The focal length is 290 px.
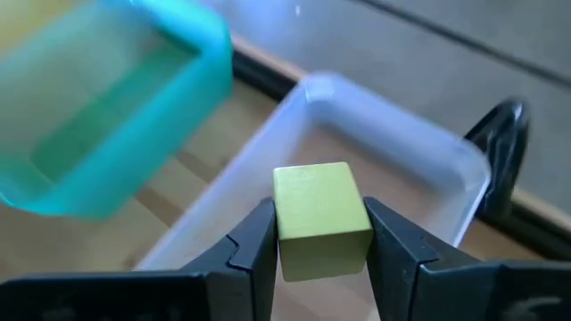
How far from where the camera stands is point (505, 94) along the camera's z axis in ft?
4.42

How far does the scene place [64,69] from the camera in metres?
0.25

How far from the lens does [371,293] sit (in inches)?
7.85

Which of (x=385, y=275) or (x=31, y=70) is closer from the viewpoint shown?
(x=385, y=275)

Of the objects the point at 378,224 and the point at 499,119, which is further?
the point at 499,119

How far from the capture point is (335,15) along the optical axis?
1562mm

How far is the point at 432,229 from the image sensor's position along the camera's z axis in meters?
0.21

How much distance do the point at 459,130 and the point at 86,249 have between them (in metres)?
1.37

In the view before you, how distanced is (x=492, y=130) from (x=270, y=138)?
0.586 ft

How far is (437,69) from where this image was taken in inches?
55.30

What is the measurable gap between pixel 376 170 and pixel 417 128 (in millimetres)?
61

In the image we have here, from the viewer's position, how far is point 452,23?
5.131 feet

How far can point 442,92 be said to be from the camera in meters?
1.34

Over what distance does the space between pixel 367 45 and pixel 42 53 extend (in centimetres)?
145.0

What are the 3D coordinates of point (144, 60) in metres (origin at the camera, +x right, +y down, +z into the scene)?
(-0.152, -0.106, 0.300)

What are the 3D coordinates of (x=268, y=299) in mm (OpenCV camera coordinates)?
(-7, 41, 86)

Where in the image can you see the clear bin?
(392, 152)

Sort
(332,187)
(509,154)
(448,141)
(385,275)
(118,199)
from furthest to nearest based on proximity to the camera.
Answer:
(118,199) → (509,154) → (448,141) → (332,187) → (385,275)

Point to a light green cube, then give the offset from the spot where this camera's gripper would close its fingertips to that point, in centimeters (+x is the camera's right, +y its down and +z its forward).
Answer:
(322, 218), offset (-0.1, -0.1, -2.0)
